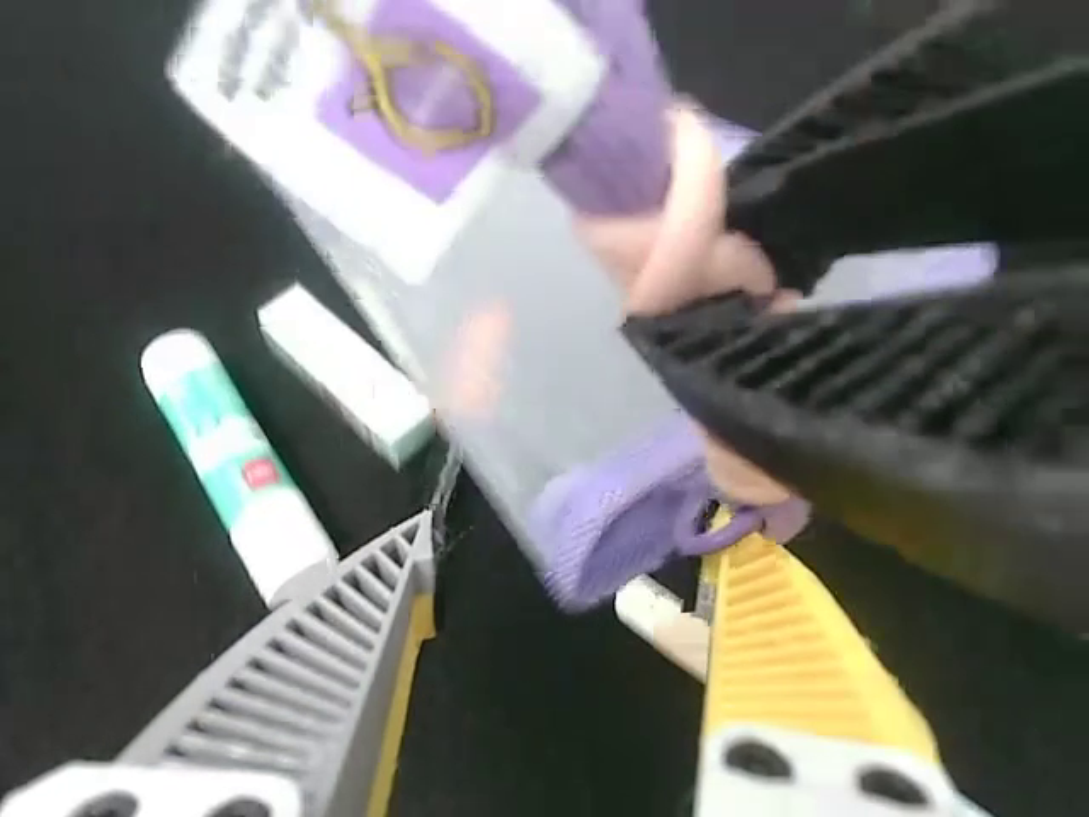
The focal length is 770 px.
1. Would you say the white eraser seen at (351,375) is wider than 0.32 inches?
Yes
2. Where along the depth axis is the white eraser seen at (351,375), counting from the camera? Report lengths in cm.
I'd say 21.9 centimetres.
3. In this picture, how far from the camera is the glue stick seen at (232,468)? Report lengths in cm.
Roughly 20.0 centimetres.
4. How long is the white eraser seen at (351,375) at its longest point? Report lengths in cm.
About 6.4 centimetres, I think.
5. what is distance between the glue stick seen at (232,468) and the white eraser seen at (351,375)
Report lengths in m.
0.041 metres
